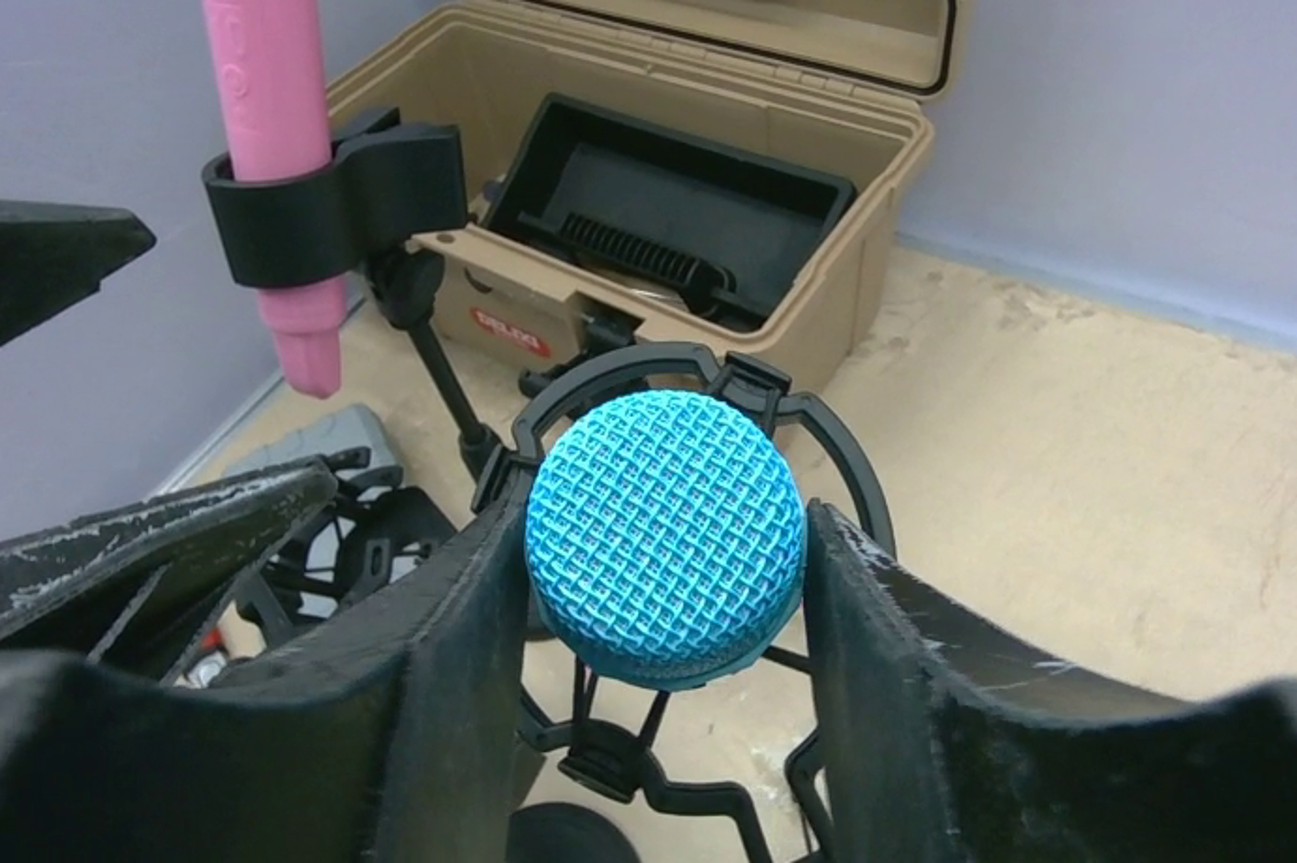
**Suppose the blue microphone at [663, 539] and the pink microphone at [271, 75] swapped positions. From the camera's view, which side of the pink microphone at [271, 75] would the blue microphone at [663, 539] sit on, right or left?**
left

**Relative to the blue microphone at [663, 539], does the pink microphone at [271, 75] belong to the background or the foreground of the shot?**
the background

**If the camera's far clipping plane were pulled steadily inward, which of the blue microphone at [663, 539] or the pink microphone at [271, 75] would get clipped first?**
the pink microphone

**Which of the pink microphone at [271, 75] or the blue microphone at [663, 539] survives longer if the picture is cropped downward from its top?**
the blue microphone

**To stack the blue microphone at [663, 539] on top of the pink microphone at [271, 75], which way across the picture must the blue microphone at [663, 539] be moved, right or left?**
left

